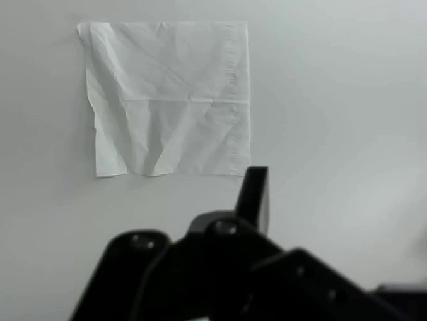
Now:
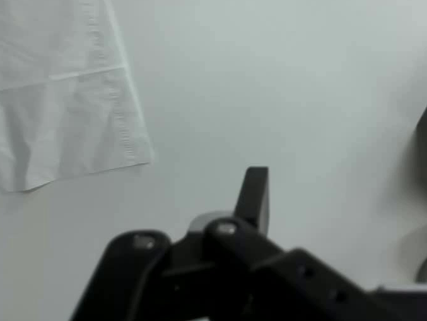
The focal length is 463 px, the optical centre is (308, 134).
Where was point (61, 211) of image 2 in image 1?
[169, 197]
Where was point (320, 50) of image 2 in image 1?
[396, 122]
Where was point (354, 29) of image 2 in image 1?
[425, 113]
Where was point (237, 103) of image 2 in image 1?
[322, 147]
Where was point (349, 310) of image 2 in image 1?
on the gripper
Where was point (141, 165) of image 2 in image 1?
[238, 176]
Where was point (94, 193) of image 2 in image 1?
[197, 189]
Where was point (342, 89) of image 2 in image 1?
[405, 155]
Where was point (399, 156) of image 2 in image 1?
out of view
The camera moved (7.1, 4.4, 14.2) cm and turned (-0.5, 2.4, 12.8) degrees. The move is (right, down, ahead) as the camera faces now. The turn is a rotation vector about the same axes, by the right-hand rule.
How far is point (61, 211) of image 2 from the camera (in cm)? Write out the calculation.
Match in image 1: (169, 197)
Lens distortion: small
Corrected for the turn = (169, 197) rotated by (0.5, -2.4, -12.8) degrees = (165, 225)
Parallax in x = 165 - 61 = 104 px
Pixels from centre = 165 - 308 = -143 px
Depth = (focal length · move right - pixels from centre · move ahead) / parallax = (463 · 7.1 - (-143) · 14.2) / 104 = (3287.3 - (-2030.6)) / 104 = 5317.9 / 104 = 51.1 cm
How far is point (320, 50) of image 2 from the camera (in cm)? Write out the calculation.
Match in image 1: (396, 122)
Lens distortion: small
Corrected for the turn = (396, 122) rotated by (0.5, -2.4, -12.8) degrees = (371, 101)
Parallax in x = 371 - 320 = 51 px
Pixels from centre = 371 - 308 = 63 px
Depth = (focal length · move right - pixels from centre · move ahead) / parallax = (463 · 7.1 - 63 · 14.2) / 51 = (3287.3 - 894.6) / 51 = 2392.7 / 51 = 46.9 cm
